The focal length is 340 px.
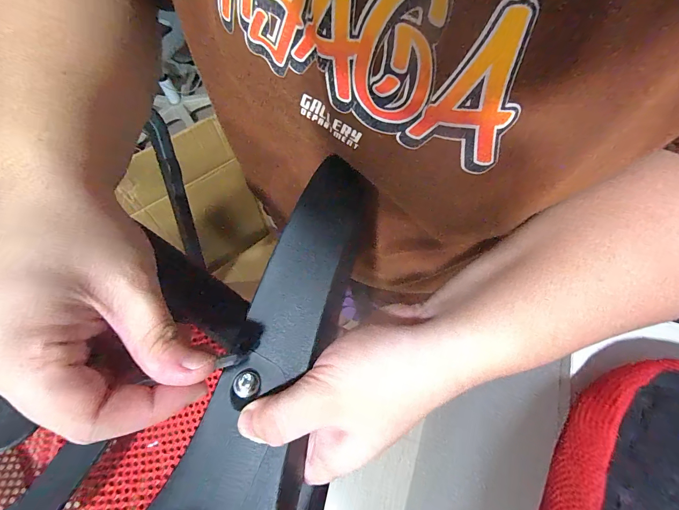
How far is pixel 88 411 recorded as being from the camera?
113 mm

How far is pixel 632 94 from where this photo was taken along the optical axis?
0.115m

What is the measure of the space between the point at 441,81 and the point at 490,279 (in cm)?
9.6

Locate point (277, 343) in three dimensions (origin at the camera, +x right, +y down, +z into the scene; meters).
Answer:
(-0.032, 0.046, 0.174)

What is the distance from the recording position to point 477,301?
0.158m

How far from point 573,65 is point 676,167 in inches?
3.57

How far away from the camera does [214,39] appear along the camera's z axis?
0.188m

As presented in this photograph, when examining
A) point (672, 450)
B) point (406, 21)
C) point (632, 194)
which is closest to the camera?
point (406, 21)

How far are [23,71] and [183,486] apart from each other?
205 millimetres

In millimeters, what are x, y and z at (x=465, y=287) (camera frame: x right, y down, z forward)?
(65, 17, 173)

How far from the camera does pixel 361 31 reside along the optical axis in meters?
0.139

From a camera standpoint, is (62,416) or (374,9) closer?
(62,416)

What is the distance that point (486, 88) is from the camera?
127mm

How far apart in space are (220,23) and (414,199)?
0.469 ft

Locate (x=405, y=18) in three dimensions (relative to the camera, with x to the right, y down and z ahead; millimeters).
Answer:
(25, -90, 128)

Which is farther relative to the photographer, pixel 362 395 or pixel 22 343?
pixel 362 395

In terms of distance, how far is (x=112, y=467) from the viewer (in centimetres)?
19.3

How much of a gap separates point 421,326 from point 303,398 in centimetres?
6.1

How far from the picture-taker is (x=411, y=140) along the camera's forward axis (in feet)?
0.520

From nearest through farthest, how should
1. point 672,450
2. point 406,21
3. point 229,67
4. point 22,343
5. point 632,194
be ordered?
point 22,343 → point 406,21 → point 632,194 → point 229,67 → point 672,450

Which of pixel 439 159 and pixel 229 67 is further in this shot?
pixel 229 67

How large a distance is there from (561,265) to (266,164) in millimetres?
209

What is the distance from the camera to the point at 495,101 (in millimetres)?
130
